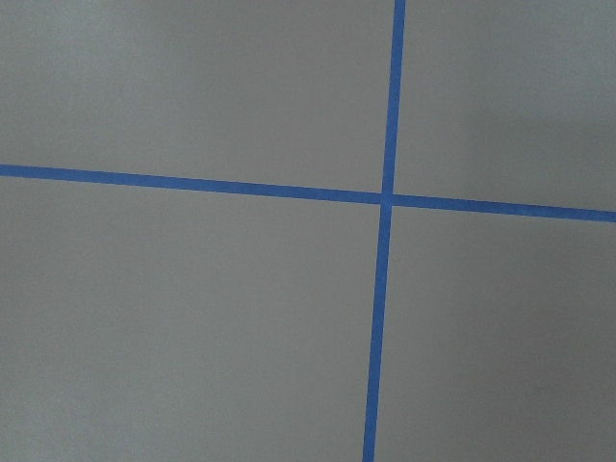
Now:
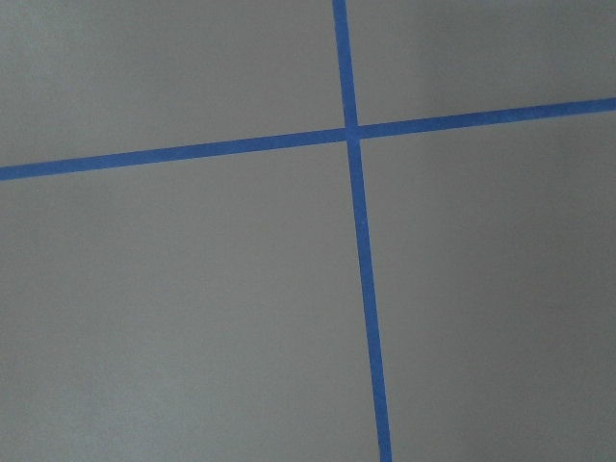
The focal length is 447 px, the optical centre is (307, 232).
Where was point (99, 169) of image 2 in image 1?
[162, 188]
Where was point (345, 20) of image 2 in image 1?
[397, 105]
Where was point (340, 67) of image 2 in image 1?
[386, 142]
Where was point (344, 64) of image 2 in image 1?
[390, 140]
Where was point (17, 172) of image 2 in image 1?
[91, 177]
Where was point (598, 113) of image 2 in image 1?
[601, 222]
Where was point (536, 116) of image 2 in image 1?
[547, 215]
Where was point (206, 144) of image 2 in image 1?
[259, 185]
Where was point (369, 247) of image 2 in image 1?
[383, 301]
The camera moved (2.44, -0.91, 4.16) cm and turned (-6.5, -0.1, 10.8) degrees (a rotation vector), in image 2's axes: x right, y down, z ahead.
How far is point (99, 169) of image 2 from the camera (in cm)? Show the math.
In image 1: (162, 188)
Lens distortion: small
With the camera's turn undone = (162, 188) rotated by (6.5, 0.1, -10.8) degrees = (150, 165)
Parallax in x = 150 - 99 = 51 px
Pixels from centre = 150 - 307 = -157 px
Depth = (focal length * move right - pixels from centre * move ahead) / parallax = (447 * 2.44 - (-157) * 4.16) / 51 = (1090.68 - (-653.12)) / 51 = 1743.8 / 51 = 34.2 cm
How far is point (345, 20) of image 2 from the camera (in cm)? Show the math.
In image 1: (397, 105)
Lens distortion: small
With the camera's turn undone = (397, 105) rotated by (6.5, 0.1, -10.8) degrees = (370, 33)
Parallax in x = 370 - 345 = 25 px
Pixels from centre = 370 - 307 = 63 px
Depth = (focal length * move right - pixels from centre * move ahead) / parallax = (447 * 2.44 - 63 * 4.16) / 25 = (1090.68 - 262.08) / 25 = 828.6 / 25 = 33.1 cm
